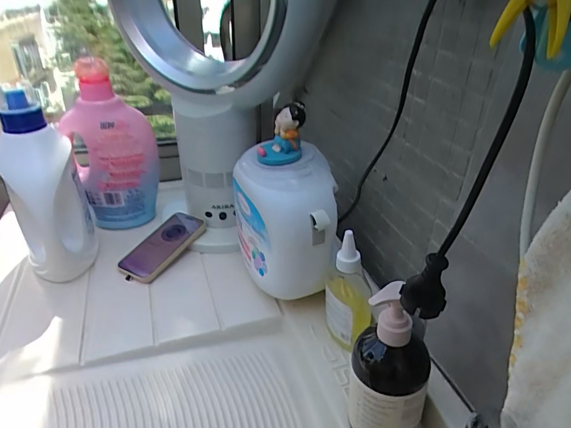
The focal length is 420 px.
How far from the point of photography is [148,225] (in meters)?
0.788

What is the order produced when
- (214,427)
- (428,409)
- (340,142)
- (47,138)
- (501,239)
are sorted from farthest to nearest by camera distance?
(340,142)
(47,138)
(214,427)
(428,409)
(501,239)

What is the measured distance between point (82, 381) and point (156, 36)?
0.463m

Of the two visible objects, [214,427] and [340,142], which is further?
[340,142]

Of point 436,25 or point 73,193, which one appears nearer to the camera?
point 436,25

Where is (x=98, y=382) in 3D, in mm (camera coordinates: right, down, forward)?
(-232, 209, 516)

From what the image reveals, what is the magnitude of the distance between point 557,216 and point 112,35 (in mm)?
2748

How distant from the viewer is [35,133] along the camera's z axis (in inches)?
21.96

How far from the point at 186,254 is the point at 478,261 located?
0.487m

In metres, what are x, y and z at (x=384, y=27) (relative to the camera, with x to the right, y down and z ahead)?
(0.144, -0.270, 0.603)

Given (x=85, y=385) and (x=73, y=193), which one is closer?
(x=85, y=385)

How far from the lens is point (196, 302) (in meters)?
0.627

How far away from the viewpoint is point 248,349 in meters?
0.587

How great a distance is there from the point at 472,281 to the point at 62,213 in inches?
21.28

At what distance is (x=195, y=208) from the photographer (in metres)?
0.757

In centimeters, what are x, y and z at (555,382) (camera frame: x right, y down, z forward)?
(15.9, 9.9, 24.4)

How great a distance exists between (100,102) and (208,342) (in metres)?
0.395

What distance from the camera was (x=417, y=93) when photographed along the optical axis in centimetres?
52.2

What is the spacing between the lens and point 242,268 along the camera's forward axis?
2.356 feet

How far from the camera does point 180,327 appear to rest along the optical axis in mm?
593

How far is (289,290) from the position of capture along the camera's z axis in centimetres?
61.6

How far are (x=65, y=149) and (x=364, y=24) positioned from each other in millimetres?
480

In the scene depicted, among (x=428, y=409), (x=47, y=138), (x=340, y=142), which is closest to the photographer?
(x=428, y=409)
